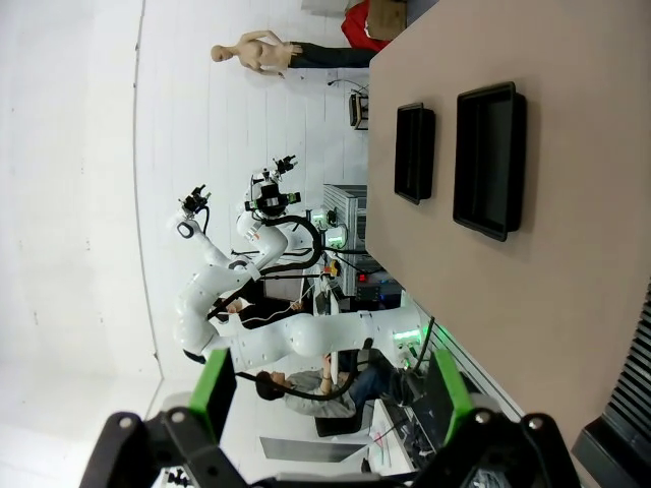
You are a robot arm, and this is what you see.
the spot at pixel (246, 361) depth estimate (cm):
99.9
depth reading for the spot at pixel (65, 296) (cm):
344.8
the spot at pixel (291, 445) depth (from camera) (cm):
111.5
the spot at pixel (154, 229)/the spot at pixel (578, 60) farther from lens:
spot at pixel (154, 229)
nearer the camera, the spot at pixel (537, 173) or the spot at pixel (351, 259):
spot at pixel (537, 173)
the spot at pixel (291, 445) → the spot at pixel (537, 173) length (cm):
112.1
